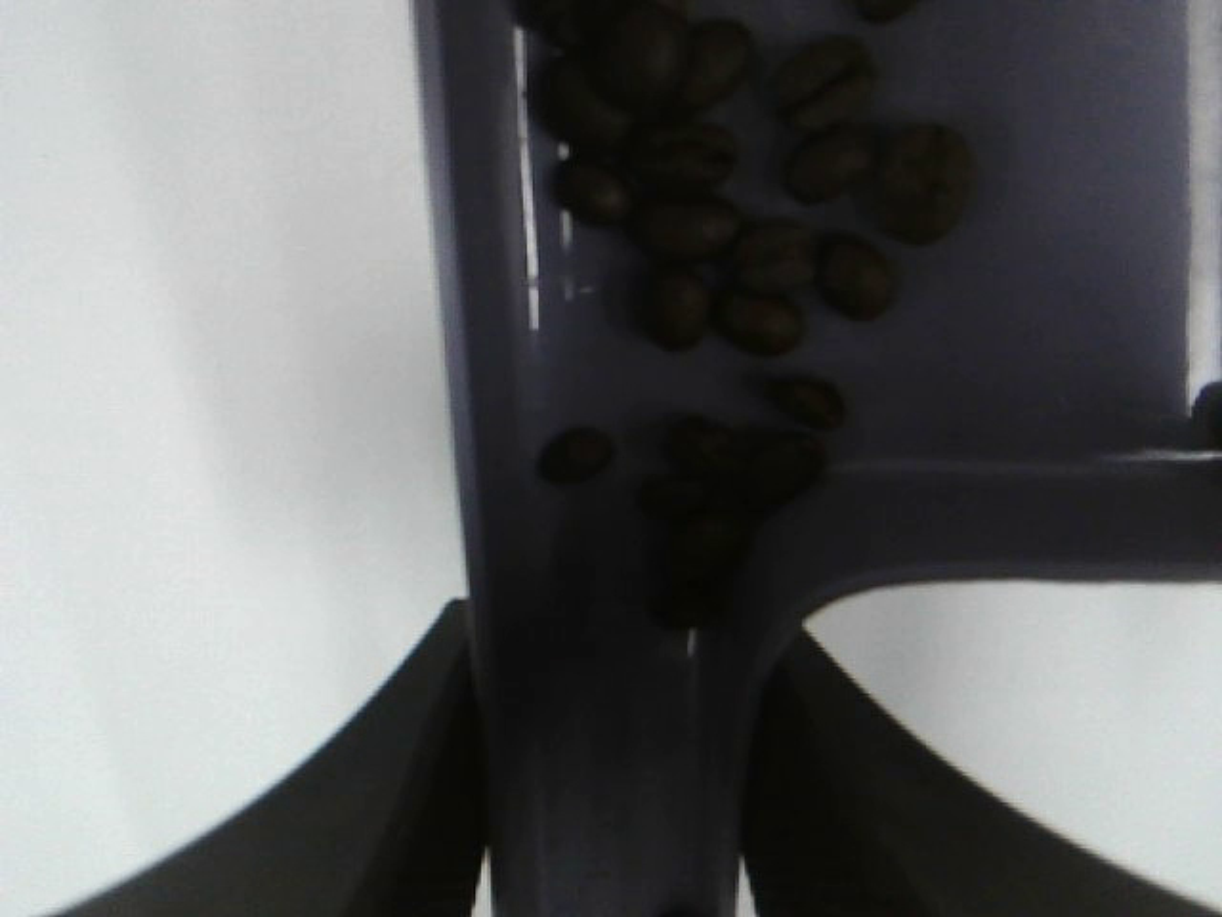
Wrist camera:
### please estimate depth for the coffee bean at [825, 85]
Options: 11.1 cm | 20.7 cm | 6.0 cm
11.1 cm

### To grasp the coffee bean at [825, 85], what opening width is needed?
1.2 cm

